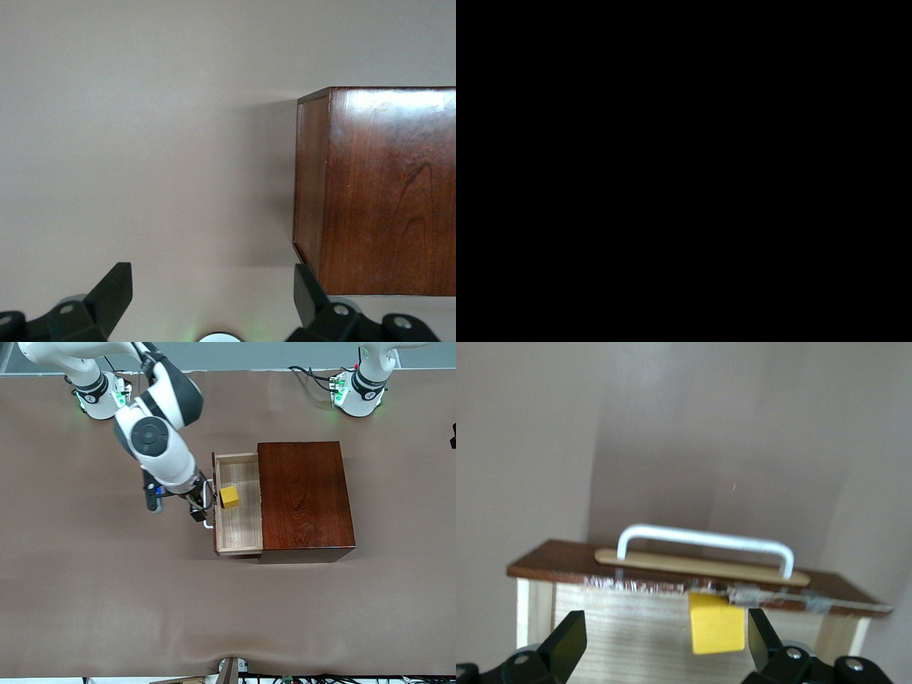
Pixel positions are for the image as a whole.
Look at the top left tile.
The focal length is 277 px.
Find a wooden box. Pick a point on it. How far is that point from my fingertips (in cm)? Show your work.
Where the fingertips would meet: at (212, 278), depth ≈ 16.4 cm
Wooden box: at (385, 192), depth ≈ 43.4 cm
Ahead = object depth - fingertip depth = 43.4 - 16.4 = 27.0 cm
Right of the fingertips ≈ 25.5 cm
Down from the fingertips ≈ -3.3 cm
Straight-line distance = √(ahead² + right² + down²) = √(27.0² + 25.5² + (-3.3)²) = 37.3 cm
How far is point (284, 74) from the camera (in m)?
0.609
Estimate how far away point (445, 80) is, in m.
0.607
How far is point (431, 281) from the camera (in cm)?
45.9
